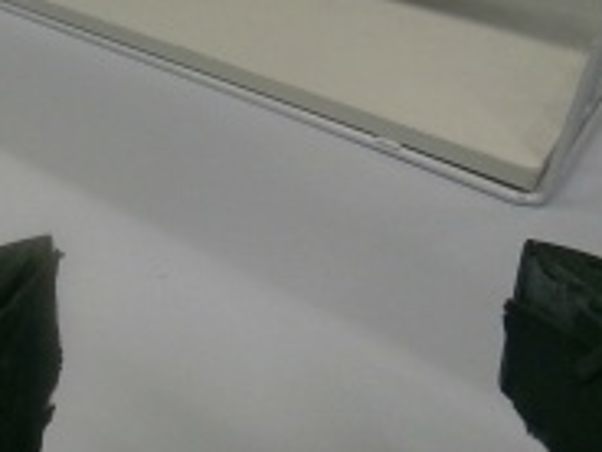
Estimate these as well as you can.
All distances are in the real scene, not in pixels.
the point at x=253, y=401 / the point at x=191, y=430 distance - 2 centimetres
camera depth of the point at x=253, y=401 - 21 centimetres
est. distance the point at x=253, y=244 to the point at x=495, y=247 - 8 centimetres
